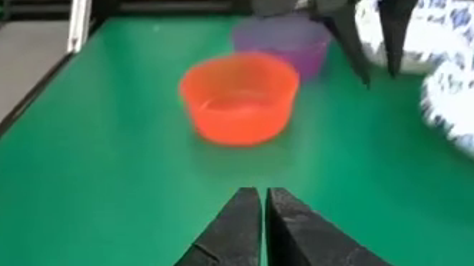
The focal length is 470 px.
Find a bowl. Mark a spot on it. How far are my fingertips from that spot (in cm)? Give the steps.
Where the fingertips would meet: at (273, 221), depth ≈ 10.9 cm
Bowl: at (239, 87), depth ≈ 54.9 cm
Ahead = object depth − fingertip depth = 54.9 − 10.9 = 44.0 cm
Right of the fingertips ≈ 0.3 cm
Down from the fingertips ≈ -8.2 cm
Total distance = √(ahead² + right² + down²) = √(44.0² + 0.3² + (-8.2)²) = 44.8 cm
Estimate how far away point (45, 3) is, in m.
0.872
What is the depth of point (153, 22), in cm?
78.6
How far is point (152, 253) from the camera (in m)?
0.361
